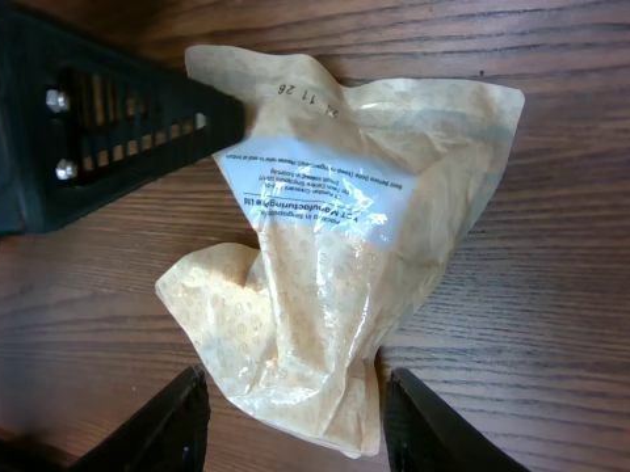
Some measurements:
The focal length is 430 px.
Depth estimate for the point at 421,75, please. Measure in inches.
About 6.8 inches.
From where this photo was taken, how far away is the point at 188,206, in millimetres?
About 242 millimetres.
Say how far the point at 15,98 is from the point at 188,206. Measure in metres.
About 0.132 metres.
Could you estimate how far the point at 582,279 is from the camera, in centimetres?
About 17.8 centimetres.
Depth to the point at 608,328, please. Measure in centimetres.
About 18.0 centimetres.
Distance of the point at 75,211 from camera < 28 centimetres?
Yes.
